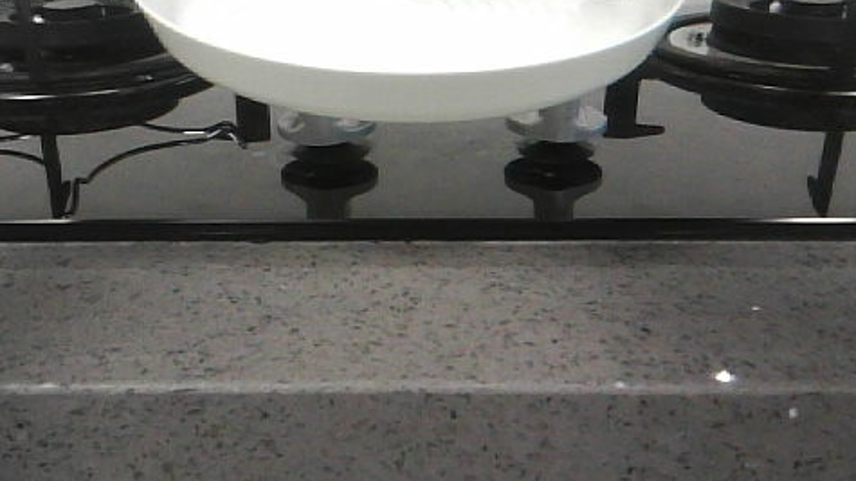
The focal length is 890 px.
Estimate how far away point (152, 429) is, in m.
0.237
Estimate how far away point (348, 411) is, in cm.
23.4
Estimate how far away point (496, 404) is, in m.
0.232
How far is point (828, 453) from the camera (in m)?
0.236
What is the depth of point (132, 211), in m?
0.863
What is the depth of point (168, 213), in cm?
86.8
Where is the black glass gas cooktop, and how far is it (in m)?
(703, 182), 0.484 m
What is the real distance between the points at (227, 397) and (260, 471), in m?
0.025
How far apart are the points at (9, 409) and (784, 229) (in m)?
0.252
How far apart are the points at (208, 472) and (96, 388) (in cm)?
3.8
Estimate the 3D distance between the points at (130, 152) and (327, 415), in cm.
67.0
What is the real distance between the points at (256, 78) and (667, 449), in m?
0.148
